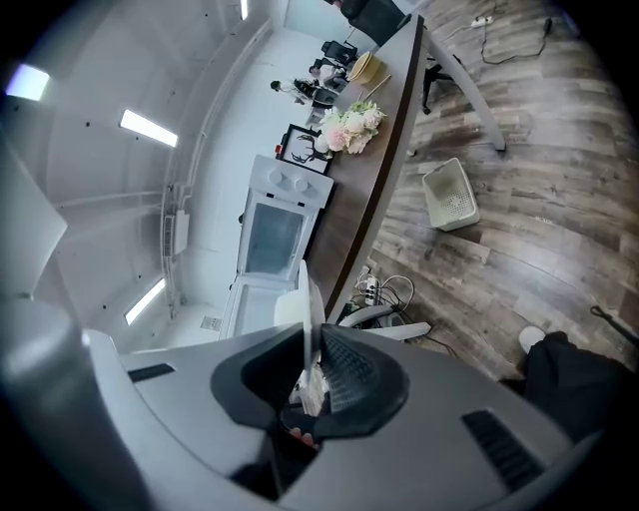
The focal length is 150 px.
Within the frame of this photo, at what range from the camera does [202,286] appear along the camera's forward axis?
3.79m

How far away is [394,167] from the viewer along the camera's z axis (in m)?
0.28

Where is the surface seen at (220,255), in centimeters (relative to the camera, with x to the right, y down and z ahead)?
(-263.7, 6.3, 364.3)

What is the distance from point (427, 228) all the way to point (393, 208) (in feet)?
1.32

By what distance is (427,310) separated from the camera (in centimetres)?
75.1

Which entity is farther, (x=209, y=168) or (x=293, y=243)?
(x=209, y=168)

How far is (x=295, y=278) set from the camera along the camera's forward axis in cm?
62.7

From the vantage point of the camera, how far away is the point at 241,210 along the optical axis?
3401mm

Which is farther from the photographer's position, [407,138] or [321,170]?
[321,170]

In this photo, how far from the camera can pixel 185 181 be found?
2.49m

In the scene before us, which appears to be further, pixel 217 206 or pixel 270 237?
pixel 217 206

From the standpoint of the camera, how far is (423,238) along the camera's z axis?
34.72 inches

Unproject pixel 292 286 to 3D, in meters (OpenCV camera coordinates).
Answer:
(-0.109, 0.141, 0.606)

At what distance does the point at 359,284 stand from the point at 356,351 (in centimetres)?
135.8

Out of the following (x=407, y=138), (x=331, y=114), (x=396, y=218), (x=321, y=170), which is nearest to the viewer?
(x=407, y=138)

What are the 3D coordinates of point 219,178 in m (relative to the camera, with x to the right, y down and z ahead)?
(-2.335, -1.754, 2.971)

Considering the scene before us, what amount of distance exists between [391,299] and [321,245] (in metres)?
0.85

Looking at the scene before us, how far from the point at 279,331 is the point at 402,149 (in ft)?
1.26

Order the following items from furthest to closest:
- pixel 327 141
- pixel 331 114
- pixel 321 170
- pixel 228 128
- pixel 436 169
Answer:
pixel 228 128
pixel 436 169
pixel 321 170
pixel 331 114
pixel 327 141

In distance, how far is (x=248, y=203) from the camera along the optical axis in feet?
1.46

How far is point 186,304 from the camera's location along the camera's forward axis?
355.3 cm

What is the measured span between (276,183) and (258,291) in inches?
15.18

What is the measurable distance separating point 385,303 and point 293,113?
418.6 cm
